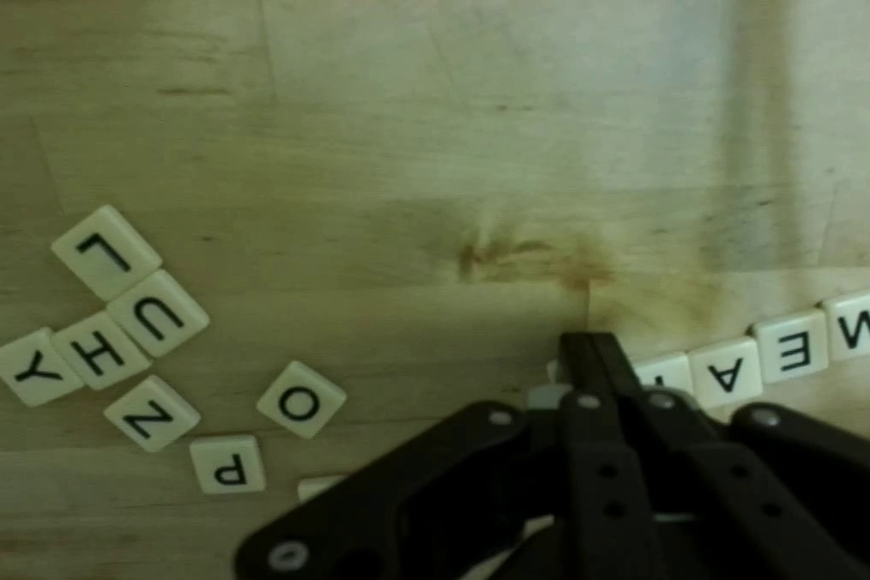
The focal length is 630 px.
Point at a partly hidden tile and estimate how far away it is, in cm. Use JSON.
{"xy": [151, 413], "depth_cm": 17.3}
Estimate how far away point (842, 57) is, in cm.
14.3
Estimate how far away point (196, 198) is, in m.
0.15
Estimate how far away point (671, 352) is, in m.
0.18
